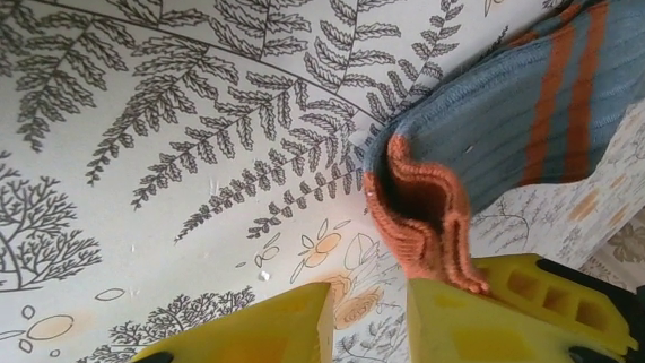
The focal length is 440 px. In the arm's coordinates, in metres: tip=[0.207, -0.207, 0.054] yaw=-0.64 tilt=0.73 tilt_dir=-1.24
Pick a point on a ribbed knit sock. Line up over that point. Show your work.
Ribbed knit sock: at (533, 114)
Spot straight below the gripper: (275, 176)
Offset right in the image ≈ 0.100 m
Offset up in the image ≈ -0.028 m (measured parallel to the ground, though from here the point appears above the landing spot)
Image right, in the arm's axes = (cos(yaw), sin(yaw)) = (cos(-0.64), sin(-0.64)) = (0.802, -0.597)
Image up, in the arm's axes = (-sin(yaw), cos(yaw)) = (0.597, 0.802)
Move = offset right × image right + offset up × image up = 0.100 × (0.802, -0.597) + (-0.028) × (0.597, 0.802) = (0.063, -0.082) m
New position = tip + move = (0.207, -0.207) + (0.063, -0.082) = (0.270, -0.289) m
Length of the move = √(0.063² + (-0.082)²) = 0.103 m
Lined up before the move (within 0.02 m)? 0.103 ≥ 0.02, so no
